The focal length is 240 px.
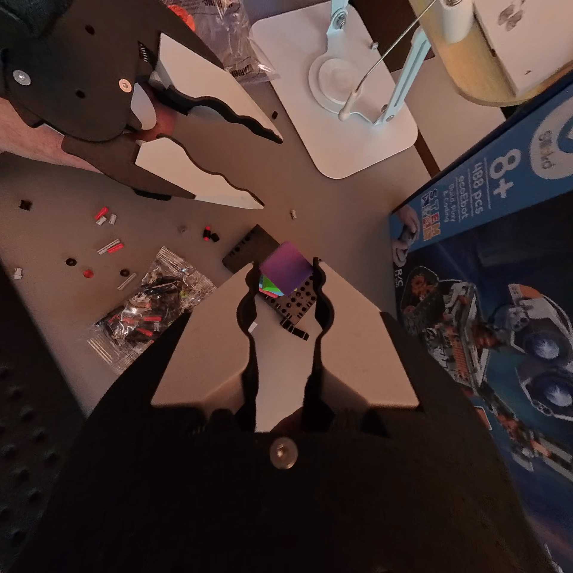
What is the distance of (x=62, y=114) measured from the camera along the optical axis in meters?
0.124

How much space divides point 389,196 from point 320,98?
0.506 feet

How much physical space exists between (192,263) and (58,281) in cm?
12.9

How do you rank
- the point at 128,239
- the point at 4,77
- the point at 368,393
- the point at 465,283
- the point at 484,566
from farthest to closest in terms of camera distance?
1. the point at 128,239
2. the point at 465,283
3. the point at 4,77
4. the point at 368,393
5. the point at 484,566

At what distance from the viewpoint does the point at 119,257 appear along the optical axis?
0.255 metres

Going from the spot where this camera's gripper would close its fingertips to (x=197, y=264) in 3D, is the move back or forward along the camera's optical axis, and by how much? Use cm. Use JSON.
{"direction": "forward", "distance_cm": 11.8}

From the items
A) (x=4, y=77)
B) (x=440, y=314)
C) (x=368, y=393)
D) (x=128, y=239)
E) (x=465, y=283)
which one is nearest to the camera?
(x=368, y=393)

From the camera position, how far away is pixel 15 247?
0.778 ft

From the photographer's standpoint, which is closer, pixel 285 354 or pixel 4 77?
pixel 4 77

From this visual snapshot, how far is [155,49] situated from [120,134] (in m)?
0.053

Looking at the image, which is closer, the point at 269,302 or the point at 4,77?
the point at 4,77

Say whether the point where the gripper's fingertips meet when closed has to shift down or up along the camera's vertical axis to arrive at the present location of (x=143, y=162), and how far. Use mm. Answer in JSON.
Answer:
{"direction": "up", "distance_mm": 64}

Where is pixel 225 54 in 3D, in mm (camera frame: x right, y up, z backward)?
(-68, 261, -270)

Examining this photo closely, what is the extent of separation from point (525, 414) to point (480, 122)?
0.418 m

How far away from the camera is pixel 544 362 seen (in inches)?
5.79

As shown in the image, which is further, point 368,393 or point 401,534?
point 368,393

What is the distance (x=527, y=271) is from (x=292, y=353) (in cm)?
21.4

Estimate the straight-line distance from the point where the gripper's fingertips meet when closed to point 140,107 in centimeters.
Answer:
14.3

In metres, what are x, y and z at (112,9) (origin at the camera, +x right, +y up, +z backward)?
(-0.089, 0.142, -0.123)

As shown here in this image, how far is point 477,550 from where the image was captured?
3.8 centimetres

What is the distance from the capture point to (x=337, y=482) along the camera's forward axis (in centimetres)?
4.5

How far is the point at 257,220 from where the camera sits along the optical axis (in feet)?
0.945

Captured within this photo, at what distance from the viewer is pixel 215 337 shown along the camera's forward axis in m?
0.082

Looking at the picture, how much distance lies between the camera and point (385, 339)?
0.266 ft

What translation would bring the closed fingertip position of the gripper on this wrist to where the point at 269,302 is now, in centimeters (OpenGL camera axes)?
(-1.8, -3.2, -10.7)

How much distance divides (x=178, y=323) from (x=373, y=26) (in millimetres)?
492

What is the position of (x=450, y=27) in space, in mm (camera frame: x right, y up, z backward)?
(104, 165, -153)
